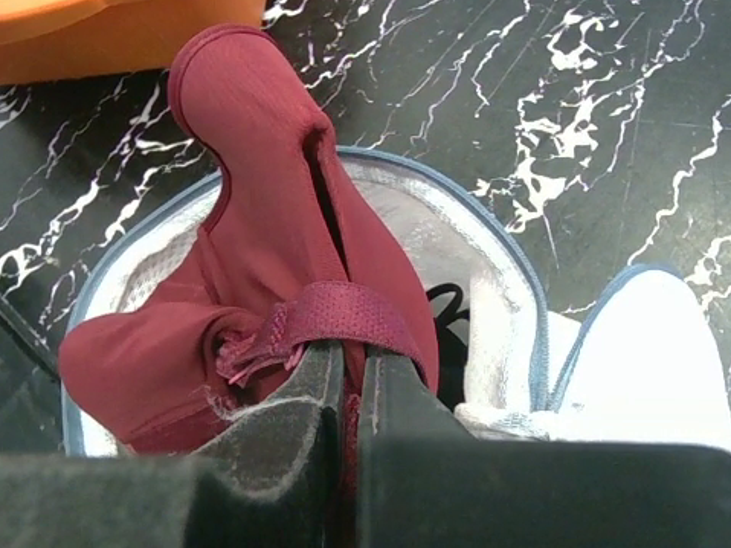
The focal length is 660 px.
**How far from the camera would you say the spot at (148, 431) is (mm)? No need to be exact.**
193mm.

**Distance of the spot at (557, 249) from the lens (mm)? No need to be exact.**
333mm.

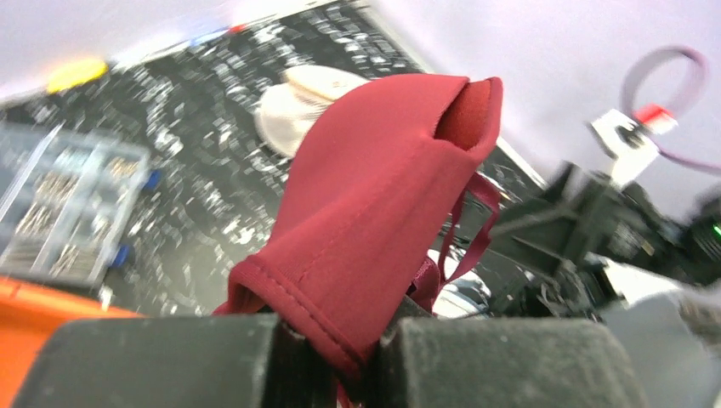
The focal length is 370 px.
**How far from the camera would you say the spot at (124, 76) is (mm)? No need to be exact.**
628mm.

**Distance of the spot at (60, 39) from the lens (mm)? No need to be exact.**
562mm.

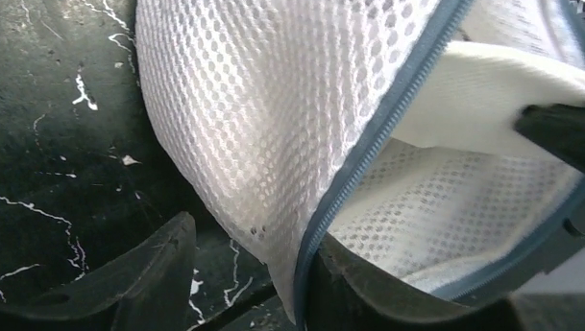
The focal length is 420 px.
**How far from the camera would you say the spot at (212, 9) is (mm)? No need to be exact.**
130mm.

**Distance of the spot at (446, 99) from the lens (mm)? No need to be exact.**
134mm.

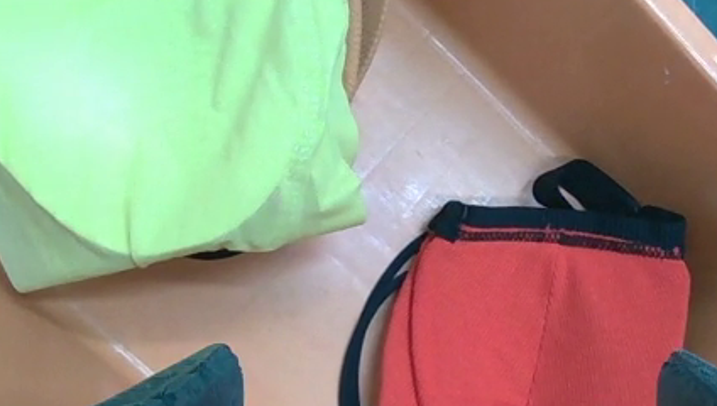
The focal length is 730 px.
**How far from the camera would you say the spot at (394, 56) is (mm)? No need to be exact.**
359mm.

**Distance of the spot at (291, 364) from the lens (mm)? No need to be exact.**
337mm.

